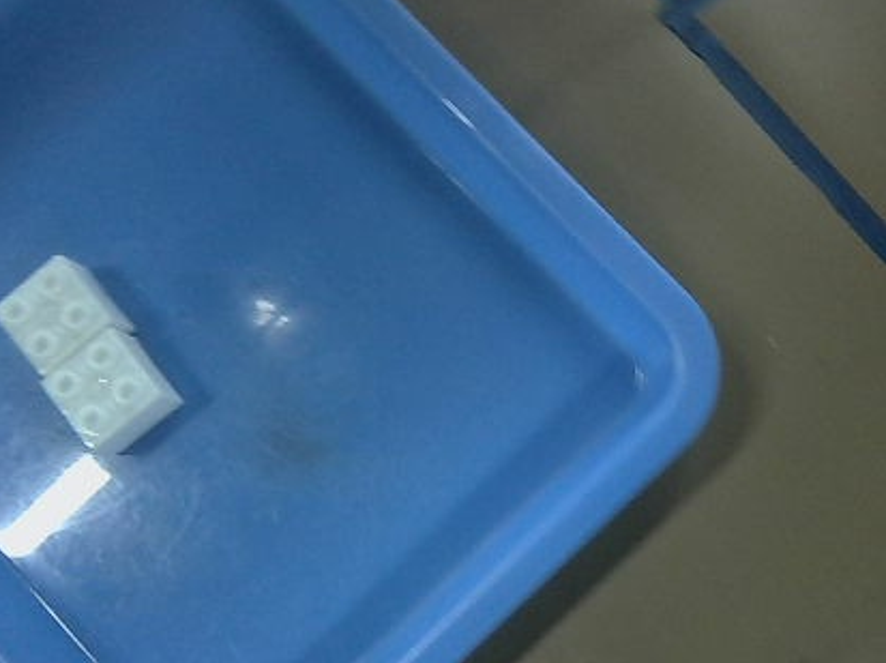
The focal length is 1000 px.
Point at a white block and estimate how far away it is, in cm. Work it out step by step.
Position in the image: (108, 389)
Opposite edges: (77, 350), (142, 433)
Size in pixels = sqrt((142 - 77)^2 + (433 - 350)^2) = 105 px
Physical size: about 3.6 cm
Depth = focal length * physical size / size in pixels = 1000 * 3.6 / 105 = 34.3 cm
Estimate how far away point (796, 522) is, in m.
0.35
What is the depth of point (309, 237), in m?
0.37
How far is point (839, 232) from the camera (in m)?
0.36
